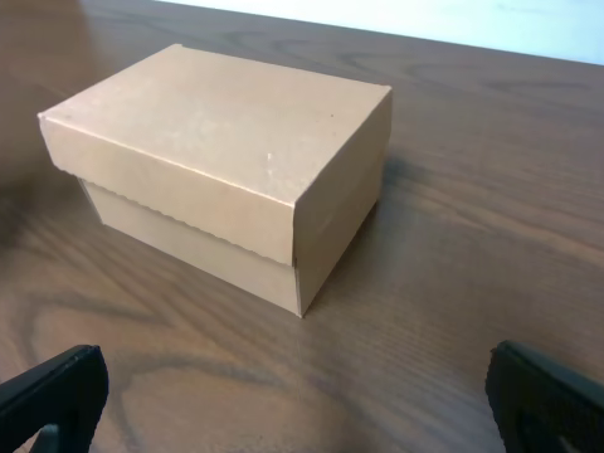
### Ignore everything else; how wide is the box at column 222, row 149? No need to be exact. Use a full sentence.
The breadth of the box at column 222, row 149 is about 15 centimeters.

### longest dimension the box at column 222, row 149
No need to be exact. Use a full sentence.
At its longest, the box at column 222, row 149 measures roughly 22 centimeters.

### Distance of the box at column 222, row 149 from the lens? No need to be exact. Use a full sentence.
Measured from the camera, the box at column 222, row 149 is 22 centimeters away.

